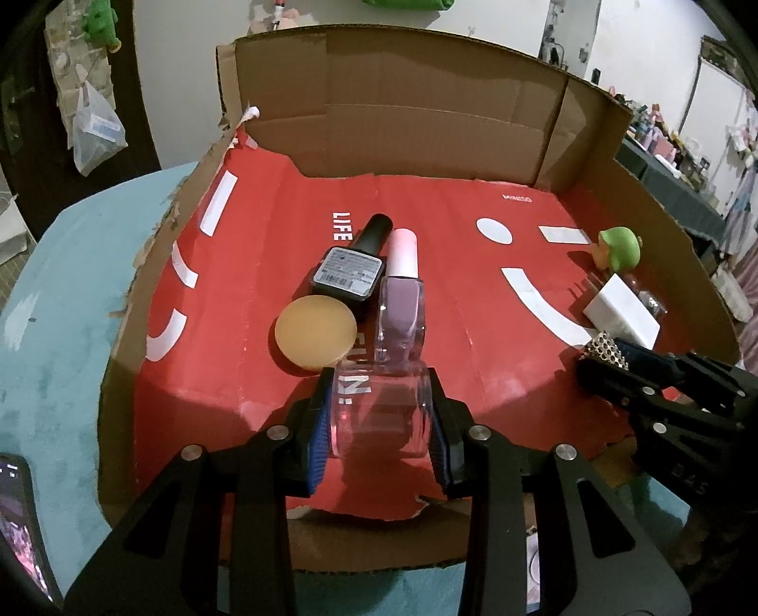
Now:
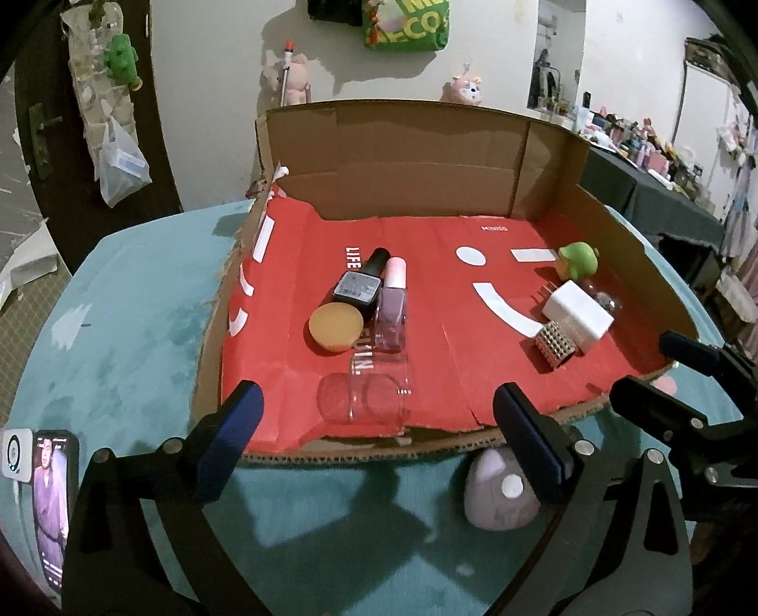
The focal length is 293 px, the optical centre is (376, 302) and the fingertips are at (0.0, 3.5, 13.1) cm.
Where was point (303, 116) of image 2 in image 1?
[284, 44]
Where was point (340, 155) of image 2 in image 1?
[330, 94]
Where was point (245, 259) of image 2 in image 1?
[182, 233]
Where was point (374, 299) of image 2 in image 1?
[372, 291]
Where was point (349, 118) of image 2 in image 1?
[344, 47]
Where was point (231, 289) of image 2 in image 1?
[155, 283]
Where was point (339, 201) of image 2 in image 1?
[326, 153]
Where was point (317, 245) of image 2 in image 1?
[294, 210]
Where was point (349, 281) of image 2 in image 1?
[336, 263]
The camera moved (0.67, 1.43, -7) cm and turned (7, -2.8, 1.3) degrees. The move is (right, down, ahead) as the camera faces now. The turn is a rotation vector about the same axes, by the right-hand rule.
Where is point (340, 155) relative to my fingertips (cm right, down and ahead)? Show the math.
Same point in image 1: (330, 94)
Lens distortion: too large to triangulate
Estimated depth ≈ 27.2 cm
Right of the camera ≈ -3.7 cm
Down from the camera ≈ -15.0 cm
From the fingertips = (right, down, depth) - fingertips = (-3.7, -15.0, 27.2) - (0.0, 3.5, 13.1) = (-3.7, -18.5, 14.1) cm
Is that point where the fingertips would close? no
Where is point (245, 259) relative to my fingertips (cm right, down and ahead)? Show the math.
Same point in image 1: (182, 233)
Lens distortion: too large to triangulate
Estimated depth ≈ 18.9 cm
Right of the camera ≈ -9.2 cm
Down from the camera ≈ -3.0 cm
From the fingertips = (right, down, depth) - fingertips = (-9.2, -3.0, 18.9) - (0.0, 3.5, 13.1) = (-9.2, -6.5, 5.8) cm
Is that point where the fingertips would close? no
